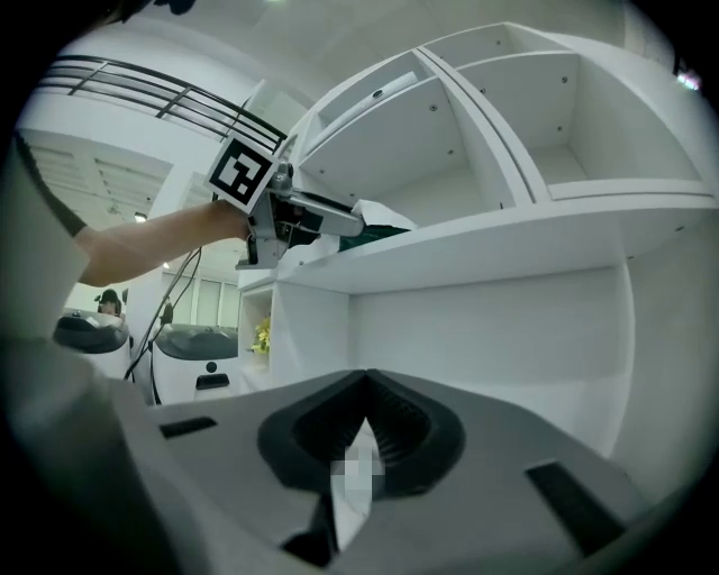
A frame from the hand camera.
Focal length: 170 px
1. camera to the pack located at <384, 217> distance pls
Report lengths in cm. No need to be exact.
23 centimeters
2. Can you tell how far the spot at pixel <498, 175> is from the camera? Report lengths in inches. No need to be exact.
5 inches
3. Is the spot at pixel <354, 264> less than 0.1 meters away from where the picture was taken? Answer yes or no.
no
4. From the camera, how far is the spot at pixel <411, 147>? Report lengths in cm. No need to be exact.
33 centimeters
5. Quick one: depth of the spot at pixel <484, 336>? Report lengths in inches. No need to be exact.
11 inches
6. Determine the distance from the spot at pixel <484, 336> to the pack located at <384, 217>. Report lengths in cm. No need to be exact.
30 centimeters
